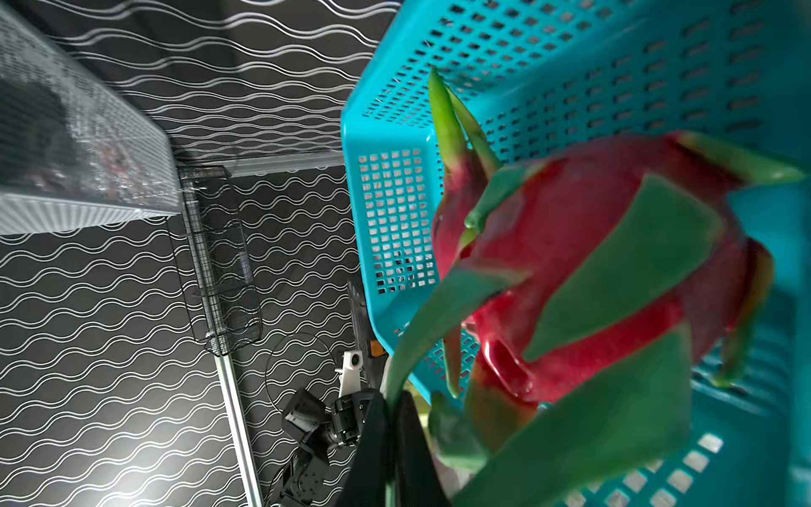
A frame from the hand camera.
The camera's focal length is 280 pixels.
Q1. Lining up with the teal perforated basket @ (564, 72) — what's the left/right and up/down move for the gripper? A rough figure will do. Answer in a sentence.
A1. You point straight at the teal perforated basket @ (564, 72) after moving 11 cm right and 10 cm up.

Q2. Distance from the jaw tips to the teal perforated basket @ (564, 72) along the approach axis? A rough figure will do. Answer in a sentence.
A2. In the pointing direction, the distance still to close between the jaws and the teal perforated basket @ (564, 72) is 15 cm.

